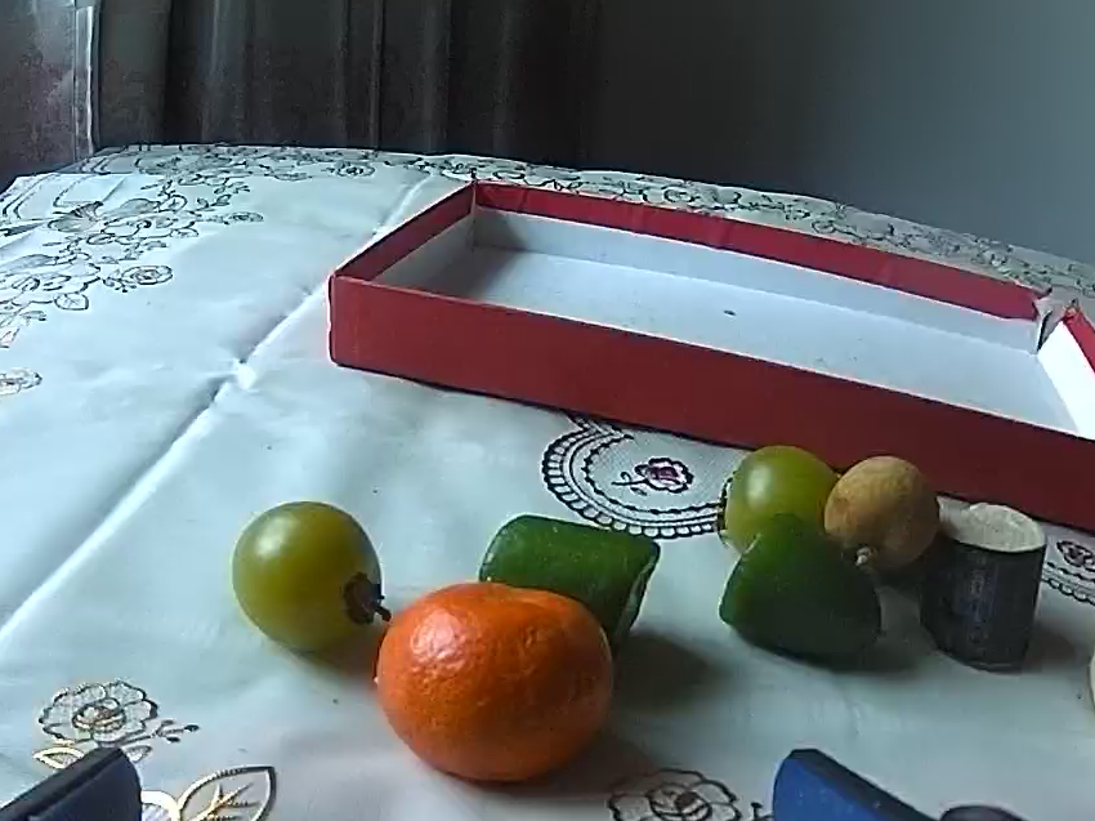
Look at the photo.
Q1. Want the green tomato at 303,560 farther from the image centre? Push it from which side, right or left?
1: left
2: right
A1. 2

Q2. To make space for a caption beside the green tomato at 303,560, away from the bigger orange at 496,682, should the image be padded on the left or right edge?
1: left
2: right
A2. 1

